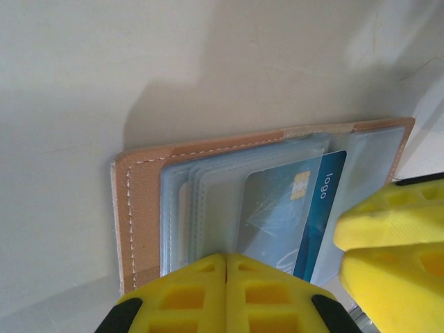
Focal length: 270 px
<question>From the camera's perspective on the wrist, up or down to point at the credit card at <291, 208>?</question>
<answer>Looks like up.</answer>
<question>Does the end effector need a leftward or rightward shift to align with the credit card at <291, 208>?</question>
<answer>From what I can see, right.</answer>
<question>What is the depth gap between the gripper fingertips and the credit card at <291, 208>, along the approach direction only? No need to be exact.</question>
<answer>2 centimeters more.</answer>
